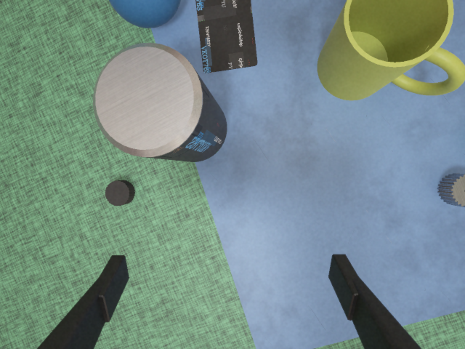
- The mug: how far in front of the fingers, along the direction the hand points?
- Roughly 155 millimetres.
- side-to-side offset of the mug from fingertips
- About 141 millimetres right.
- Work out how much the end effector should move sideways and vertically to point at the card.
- Shift it 2 millimetres left and 121 millimetres up.
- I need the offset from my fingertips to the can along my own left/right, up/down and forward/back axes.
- Move 40 millimetres left, 75 millimetres up and 45 millimetres forward.
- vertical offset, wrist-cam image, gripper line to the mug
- I'd say 112 millimetres up.
